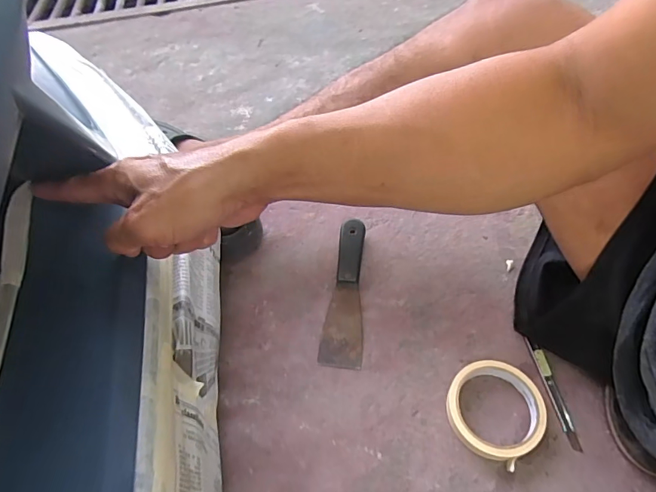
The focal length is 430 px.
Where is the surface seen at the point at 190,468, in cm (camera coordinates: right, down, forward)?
(-9.5, 15.5, 30.1)

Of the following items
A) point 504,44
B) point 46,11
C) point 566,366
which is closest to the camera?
point 504,44

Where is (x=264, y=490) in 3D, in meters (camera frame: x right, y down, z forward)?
(-0.061, 0.237, 0.419)

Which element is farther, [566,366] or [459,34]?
[566,366]

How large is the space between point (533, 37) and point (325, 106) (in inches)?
8.30

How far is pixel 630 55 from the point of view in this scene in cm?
21.8

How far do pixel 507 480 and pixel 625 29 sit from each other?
388 mm

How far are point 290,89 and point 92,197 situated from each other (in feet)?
1.836

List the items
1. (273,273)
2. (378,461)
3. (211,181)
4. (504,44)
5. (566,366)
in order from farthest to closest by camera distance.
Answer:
(273,273) → (566,366) → (378,461) → (504,44) → (211,181)

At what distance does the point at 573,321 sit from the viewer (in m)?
0.429

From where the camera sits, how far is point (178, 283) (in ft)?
1.214

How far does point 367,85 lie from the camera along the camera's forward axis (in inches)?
18.02

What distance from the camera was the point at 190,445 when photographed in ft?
1.023

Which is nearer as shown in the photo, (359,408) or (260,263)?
(359,408)

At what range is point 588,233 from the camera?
0.391 meters

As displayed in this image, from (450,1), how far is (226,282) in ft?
2.705

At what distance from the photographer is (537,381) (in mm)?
466

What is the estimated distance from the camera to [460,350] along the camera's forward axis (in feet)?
1.619

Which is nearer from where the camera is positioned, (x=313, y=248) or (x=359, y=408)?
(x=359, y=408)

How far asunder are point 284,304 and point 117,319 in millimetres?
263

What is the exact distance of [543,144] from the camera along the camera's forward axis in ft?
0.848

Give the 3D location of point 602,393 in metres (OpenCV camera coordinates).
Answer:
(0.288, 0.155, 0.454)

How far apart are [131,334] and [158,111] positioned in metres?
0.586
